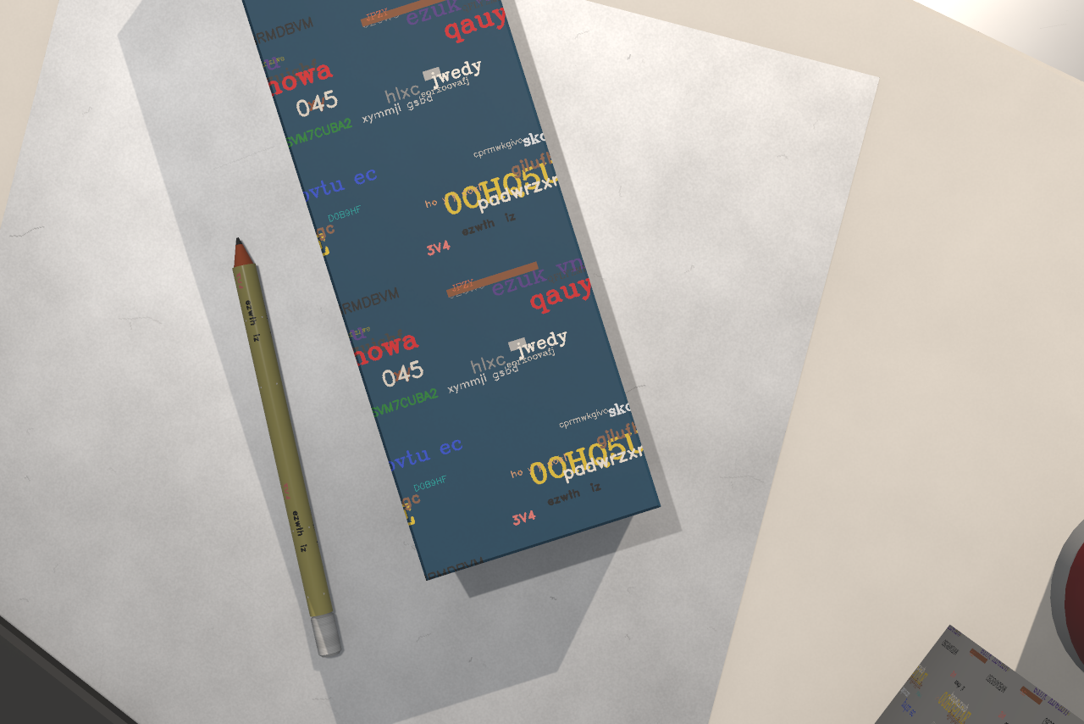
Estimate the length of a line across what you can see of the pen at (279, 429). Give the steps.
Actual span ≈ 13.4 cm
Opposite edges: (237, 237), (330, 655)
Span in the image = √((330 − 237)² + (655 − 237)²) = 428 px
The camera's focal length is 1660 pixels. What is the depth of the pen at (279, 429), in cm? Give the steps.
Depth = focal length × actual span / span in the image = 1660 × 13.4 / 428 = 52.0 cm
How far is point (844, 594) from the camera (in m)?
0.527
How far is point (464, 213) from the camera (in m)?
0.458
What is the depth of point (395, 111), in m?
0.458
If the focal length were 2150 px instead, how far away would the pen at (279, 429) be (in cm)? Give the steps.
Depth = focal length × actual span / span in the image = 2150 × 13.4 / 428 = 67.3 cm
